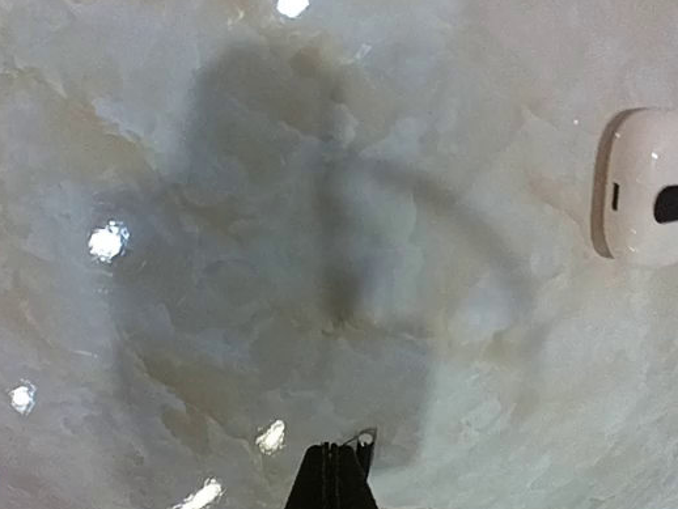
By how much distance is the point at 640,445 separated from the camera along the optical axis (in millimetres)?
205

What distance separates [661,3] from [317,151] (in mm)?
129

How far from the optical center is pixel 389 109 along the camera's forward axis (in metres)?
0.113

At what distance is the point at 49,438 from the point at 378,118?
6.85 inches

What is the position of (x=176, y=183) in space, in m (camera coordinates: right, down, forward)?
(-0.044, -0.019, 0.113)

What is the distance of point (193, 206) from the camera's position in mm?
116

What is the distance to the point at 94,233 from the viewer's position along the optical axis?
4.54 inches

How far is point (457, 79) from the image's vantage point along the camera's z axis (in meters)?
0.111

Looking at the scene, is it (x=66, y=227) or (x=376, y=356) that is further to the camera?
(x=376, y=356)

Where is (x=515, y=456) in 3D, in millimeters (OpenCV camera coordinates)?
(81, 93, 182)

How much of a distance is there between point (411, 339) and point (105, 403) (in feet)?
0.364

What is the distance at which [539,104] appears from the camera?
0.117 metres

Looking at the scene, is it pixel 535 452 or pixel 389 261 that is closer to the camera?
pixel 389 261

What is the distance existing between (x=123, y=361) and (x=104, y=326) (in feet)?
0.048

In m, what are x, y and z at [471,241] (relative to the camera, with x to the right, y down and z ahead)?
(0.040, -0.004, 0.132)

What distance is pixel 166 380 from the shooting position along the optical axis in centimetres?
13.9

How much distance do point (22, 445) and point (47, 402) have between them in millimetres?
37

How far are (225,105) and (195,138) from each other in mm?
12

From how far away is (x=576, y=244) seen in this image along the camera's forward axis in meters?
0.138

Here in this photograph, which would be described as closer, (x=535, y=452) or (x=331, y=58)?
(x=331, y=58)

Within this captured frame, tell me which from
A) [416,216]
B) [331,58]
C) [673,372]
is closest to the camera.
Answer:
[331,58]

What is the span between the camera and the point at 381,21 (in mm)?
103

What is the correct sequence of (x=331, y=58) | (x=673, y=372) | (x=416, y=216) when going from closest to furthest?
(x=331, y=58), (x=416, y=216), (x=673, y=372)
